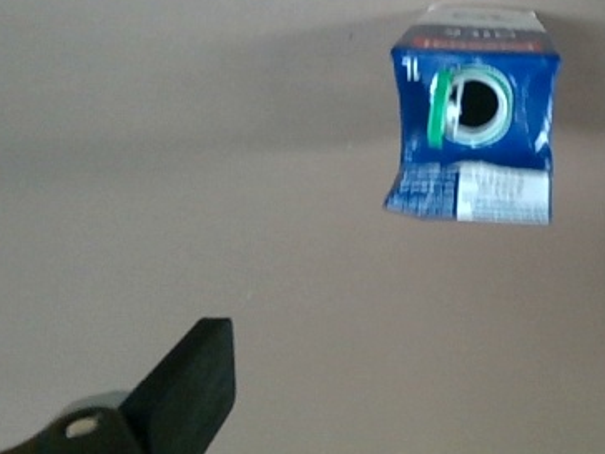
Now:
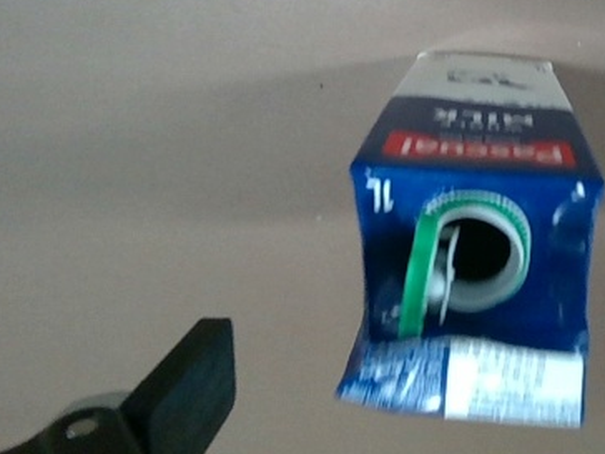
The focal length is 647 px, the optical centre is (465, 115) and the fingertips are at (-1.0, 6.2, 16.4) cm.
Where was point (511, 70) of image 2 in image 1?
[502, 13]
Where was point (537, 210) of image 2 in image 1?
[516, 77]
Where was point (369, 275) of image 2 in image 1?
[404, 126]
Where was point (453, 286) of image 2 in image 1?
[460, 124]
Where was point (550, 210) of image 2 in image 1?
[525, 76]
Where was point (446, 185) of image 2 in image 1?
[455, 62]
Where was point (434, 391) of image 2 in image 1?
[449, 203]
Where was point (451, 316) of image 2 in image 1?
[459, 147]
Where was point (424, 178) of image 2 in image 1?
[440, 59]
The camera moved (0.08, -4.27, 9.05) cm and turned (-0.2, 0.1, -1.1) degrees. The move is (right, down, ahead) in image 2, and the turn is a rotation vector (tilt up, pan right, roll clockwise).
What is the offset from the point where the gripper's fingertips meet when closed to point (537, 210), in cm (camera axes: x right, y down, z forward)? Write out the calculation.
Same point in image 1: (516, 77)
Lens distortion: small
With the camera's turn undone = (516, 77) rotated by (0.2, -0.1, 1.1) degrees = (516, 76)
Parallax in y = 76 − 210 = -134 px
Pixels from centre = 76 − 115 = -39 px
Depth = (focal length × move down − pixels from centre × move ahead) / parallax = (647 × (-4.27) − (-39) × 9.05) / (-134) = (-2762.69 − (-352.95)) / (-134) = -2409.74 / (-134) = 18.0 cm
Right of the camera = (x − centre x) × depth / focal length = (537 − 465) × 18.0 / 647 = 2.0 cm
Down from the camera = (y − centre y) × depth / focal length = (210 − 115) × 18.0 / 647 = 2.6 cm
From the fingertips = (right, down, depth) − fingertips = (2.0, 2.6, 18.0) − (-1.0, 6.2, 16.4) = (3.0, -3.6, 1.6) cm
Between the fingers? no
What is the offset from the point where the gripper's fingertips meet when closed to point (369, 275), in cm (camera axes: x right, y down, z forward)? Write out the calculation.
Same point in image 1: (404, 126)
Lens distortion: small
With the camera's turn undone = (404, 126) rotated by (0.2, -0.1, 1.1) degrees = (403, 123)
Parallax in y = 123 − 275 = -152 px
Pixels from centre = 123 − 115 = 8 px
Depth = (focal length × move down − pixels from centre × move ahead) / parallax = (647 × (-4.27) − 8 × 9.05) / (-152) = (-2762.69 − 72.4) / (-152) = -2835.09 / (-152) = 18.7 cm
Right of the camera = (x − centre x) × depth / focal length = (369 − 465) × 18.7 / 647 = -2.8 cm
Down from the camera = (y − centre y) × depth / focal length = (275 − 115) × 18.7 / 647 = 4.6 cm
From the fingertips = (right, down, depth) − fingertips = (-2.8, 4.6, 18.7) − (-1.0, 6.2, 16.4) = (-1.8, -1.6, 2.3) cm
Between the fingers? no
